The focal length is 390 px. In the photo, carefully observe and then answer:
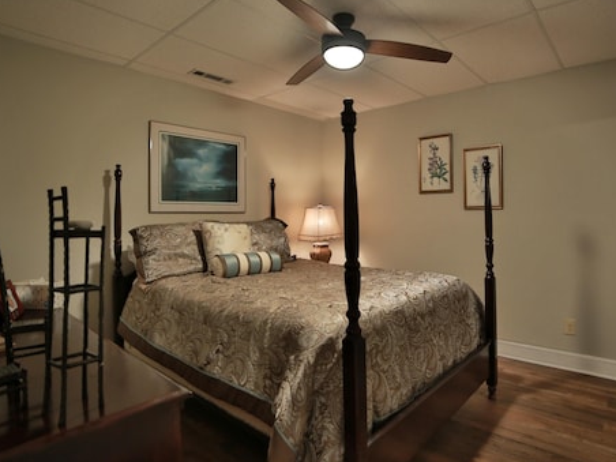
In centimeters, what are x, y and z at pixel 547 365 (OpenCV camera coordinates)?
(200, 112, 310)

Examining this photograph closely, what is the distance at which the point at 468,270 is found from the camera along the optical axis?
3563 millimetres

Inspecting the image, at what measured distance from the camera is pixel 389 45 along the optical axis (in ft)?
7.16

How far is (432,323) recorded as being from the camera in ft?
7.02

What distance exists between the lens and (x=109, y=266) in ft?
10.5

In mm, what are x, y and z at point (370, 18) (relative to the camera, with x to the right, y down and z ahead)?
(375, -1269, 2260)

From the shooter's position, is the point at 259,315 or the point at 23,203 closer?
the point at 259,315

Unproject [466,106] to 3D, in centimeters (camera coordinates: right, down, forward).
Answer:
(150, -117, 351)

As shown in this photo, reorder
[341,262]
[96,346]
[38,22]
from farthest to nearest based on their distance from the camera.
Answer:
[341,262] > [38,22] > [96,346]

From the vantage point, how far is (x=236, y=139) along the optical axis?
152 inches

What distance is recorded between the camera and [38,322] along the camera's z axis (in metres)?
1.77

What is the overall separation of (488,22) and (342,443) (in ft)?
8.00

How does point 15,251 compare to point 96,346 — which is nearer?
point 96,346

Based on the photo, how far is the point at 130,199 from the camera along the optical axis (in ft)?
10.6

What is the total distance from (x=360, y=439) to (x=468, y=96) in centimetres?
315

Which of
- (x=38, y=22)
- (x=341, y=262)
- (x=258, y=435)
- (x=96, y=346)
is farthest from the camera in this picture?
(x=341, y=262)

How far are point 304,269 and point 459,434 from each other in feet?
5.18

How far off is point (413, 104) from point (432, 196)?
38.7 inches

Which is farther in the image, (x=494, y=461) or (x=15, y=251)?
(x=15, y=251)

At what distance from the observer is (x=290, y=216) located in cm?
441

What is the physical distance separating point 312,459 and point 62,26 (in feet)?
9.20

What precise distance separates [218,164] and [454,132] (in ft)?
7.44

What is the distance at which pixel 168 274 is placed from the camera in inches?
113
